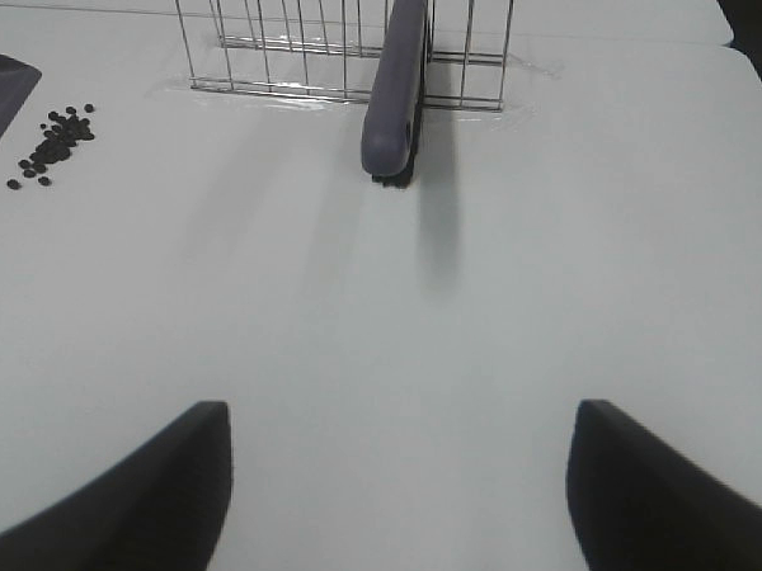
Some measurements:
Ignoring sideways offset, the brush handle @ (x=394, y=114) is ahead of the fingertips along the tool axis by 11.0 in.
